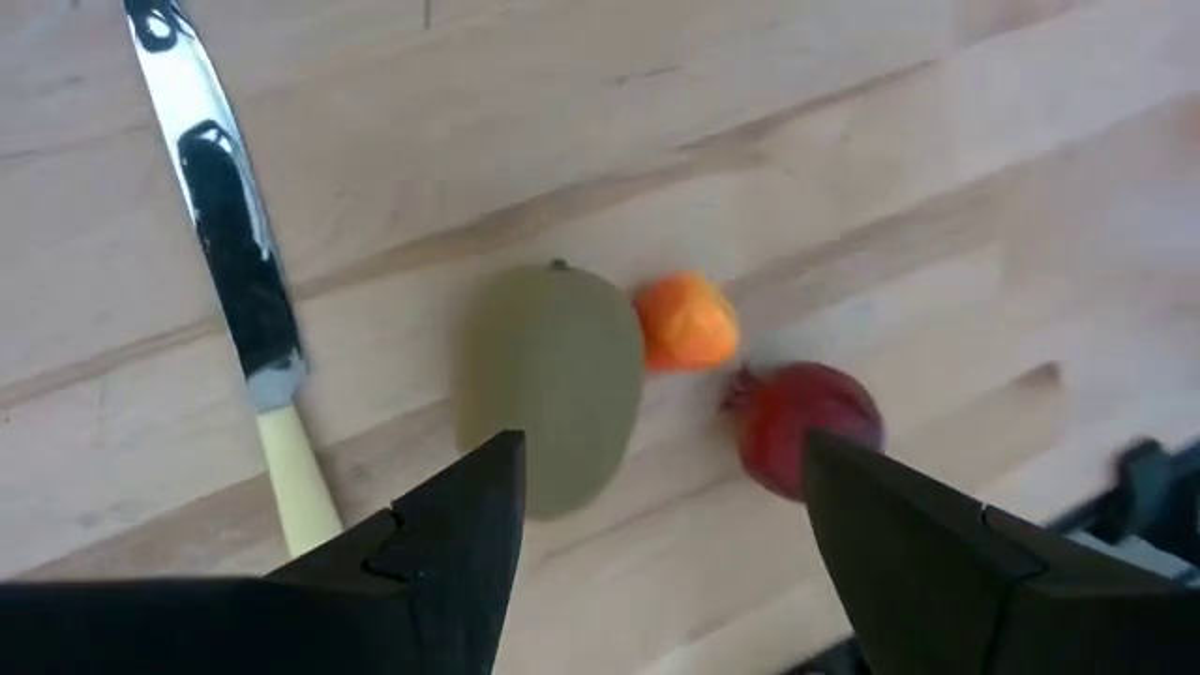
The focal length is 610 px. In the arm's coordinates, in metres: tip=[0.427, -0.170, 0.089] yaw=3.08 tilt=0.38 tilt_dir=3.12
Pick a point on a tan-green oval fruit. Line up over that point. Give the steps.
Tan-green oval fruit: pixel (548, 377)
Spot straight below the gripper: (580, 368)
Error right in the image ≈ -0.008 m
Error up in the image ≈ -0.001 m
Image right, in the arm's axes = (cos(yaw), sin(yaw)) = (cos(3.08), sin(3.08)) = (-0.998, 0.062)
Image up, in the arm's axes = (-sin(yaw), cos(yaw)) = (-0.062, -0.998)
Move = error right × image right + error up × image up = -0.008 × (-0.998, 0.062) + (-0.001) × (-0.062, -0.998) = (0.008, 0.001) m
Target = tip + move = (0.427, -0.170) + (0.008, 0.001) = (0.435, -0.169) m
Length of the move = √(0.008² + 0.001²) = 0.008 m
Lined up to begin with (within 0.02 m)? 0.008 < 0.02, so yes
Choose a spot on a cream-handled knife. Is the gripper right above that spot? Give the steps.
Cream-handled knife: pixel (194, 111)
Spot straight below the gripper: (580, 368)
Error right in the image ≈ -0.080 m
Error up in the image ≈ 0.060 m
Image right, in the arm's axes = (cos(yaw), sin(yaw)) = (cos(3.08), sin(3.08)) = (-0.998, 0.062)
Image up, in the arm's axes = (-sin(yaw), cos(yaw)) = (-0.062, -0.998)
Move = error right × image right + error up × image up = -0.080 × (-0.998, 0.062) + 0.060 × (-0.062, -0.998) = (0.076, -0.065) m
Target = tip + move = (0.427, -0.170) + (0.076, -0.065) = (0.503, -0.235) m
Length of the move = √(0.076² + (-0.065)²) = 0.100 m
Lined up (within 0.02 m)? 0.100 ≥ 0.02, so no
